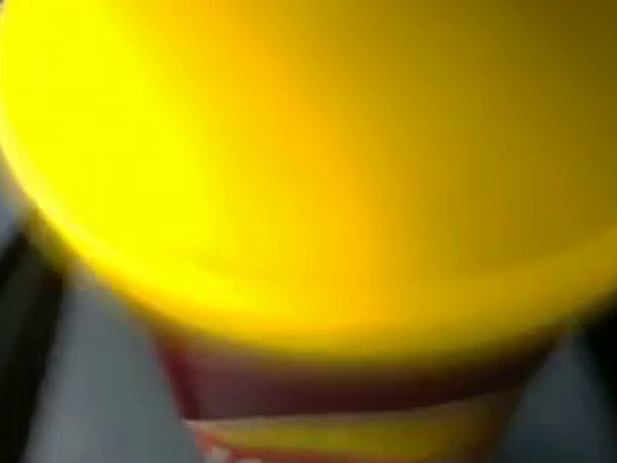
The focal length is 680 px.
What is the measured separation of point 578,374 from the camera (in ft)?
0.83

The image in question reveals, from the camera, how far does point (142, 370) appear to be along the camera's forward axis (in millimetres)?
253

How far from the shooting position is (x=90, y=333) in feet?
0.85

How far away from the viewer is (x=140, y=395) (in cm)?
24.7

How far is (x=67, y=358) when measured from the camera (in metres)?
0.26

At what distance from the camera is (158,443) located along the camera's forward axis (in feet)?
0.78
